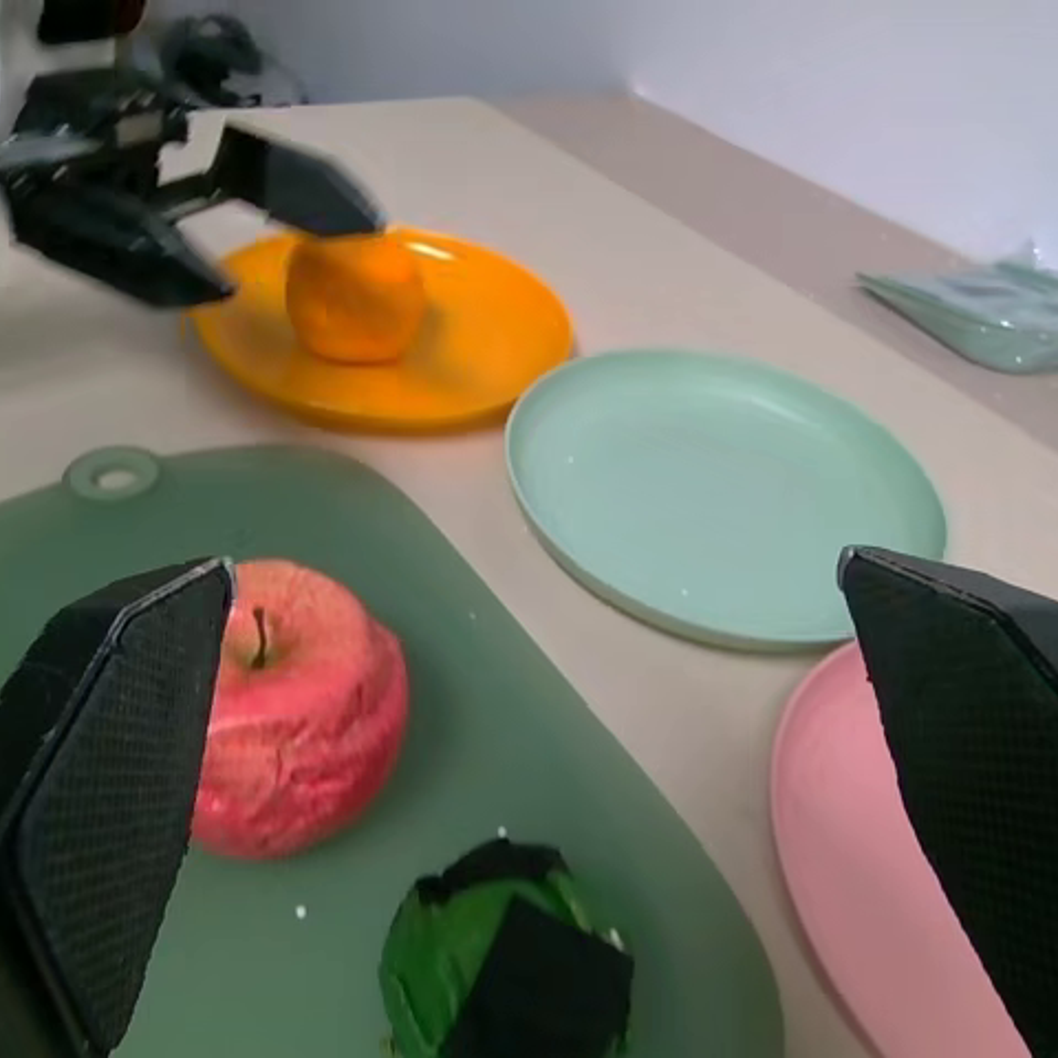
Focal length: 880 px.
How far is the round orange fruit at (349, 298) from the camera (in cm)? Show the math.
Actual size ~ 7.0 cm
Edge pixels: (287, 298), (426, 298)
Size in the image = 426 - 287 = 139 px
Depth = focal length * actual size / size in the image = 880 * 7.0 / 139 = 44.3 cm
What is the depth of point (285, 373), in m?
0.429
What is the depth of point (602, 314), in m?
0.528
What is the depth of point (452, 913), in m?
0.200
